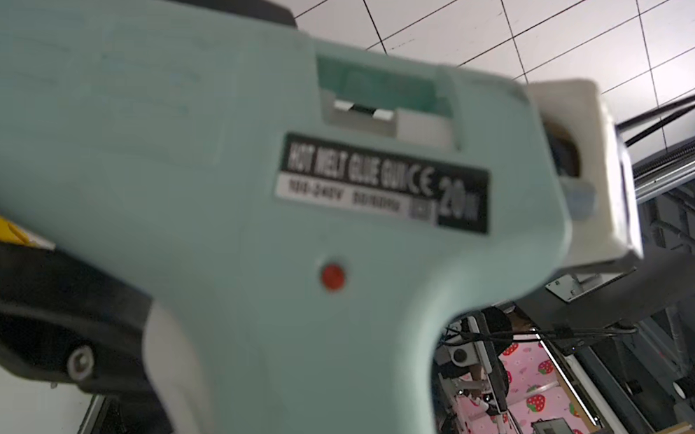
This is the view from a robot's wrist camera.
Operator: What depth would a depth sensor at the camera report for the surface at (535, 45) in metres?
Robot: Maybe 0.707 m.
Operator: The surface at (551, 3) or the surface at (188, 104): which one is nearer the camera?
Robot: the surface at (188, 104)
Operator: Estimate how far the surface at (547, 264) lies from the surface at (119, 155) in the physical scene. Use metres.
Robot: About 0.070 m.
